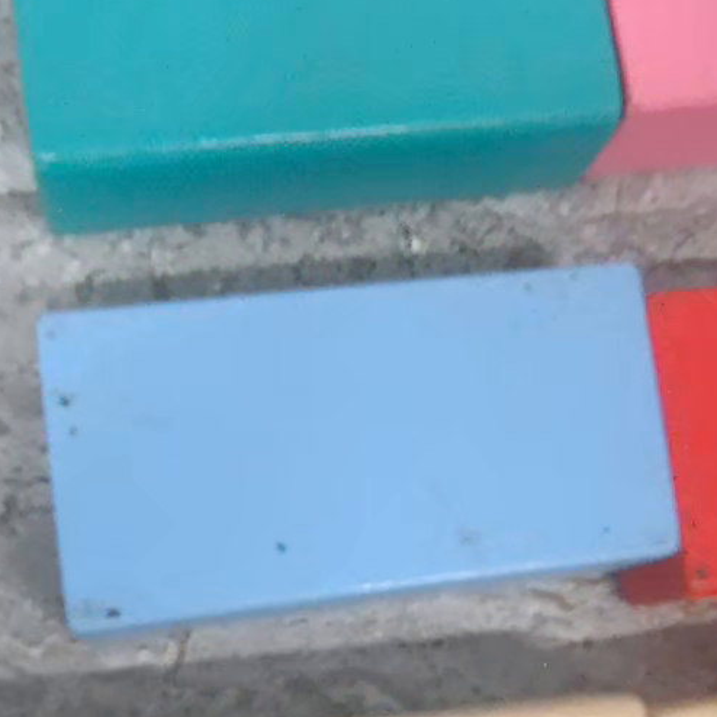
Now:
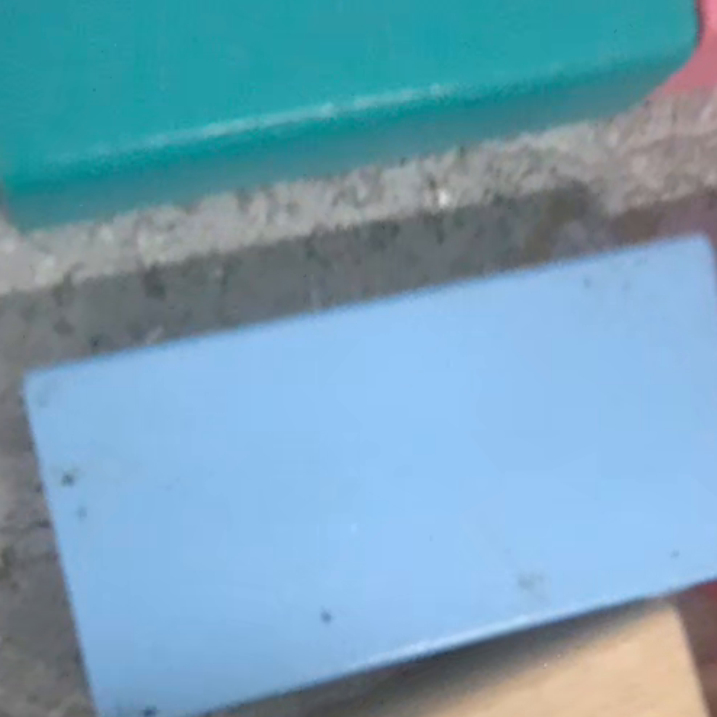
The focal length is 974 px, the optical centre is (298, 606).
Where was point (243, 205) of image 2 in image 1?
[243, 234]
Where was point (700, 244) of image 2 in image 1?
[629, 269]
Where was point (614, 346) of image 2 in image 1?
[550, 343]
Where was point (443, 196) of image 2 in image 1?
[415, 243]
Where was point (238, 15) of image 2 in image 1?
[241, 60]
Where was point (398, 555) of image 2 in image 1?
[350, 501]
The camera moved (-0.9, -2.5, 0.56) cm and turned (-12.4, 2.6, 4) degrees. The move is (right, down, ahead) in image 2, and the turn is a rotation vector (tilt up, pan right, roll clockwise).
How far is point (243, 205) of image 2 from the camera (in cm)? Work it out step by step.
In image 1: (243, 234)
Lens distortion: small, but non-square pixels can throw off triangulation
Estimated depth ~ 9.2 cm
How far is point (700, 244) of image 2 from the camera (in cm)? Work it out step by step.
In image 1: (629, 269)
Lens distortion: small, but non-square pixels can throw off triangulation
Estimated depth ~ 8.4 cm
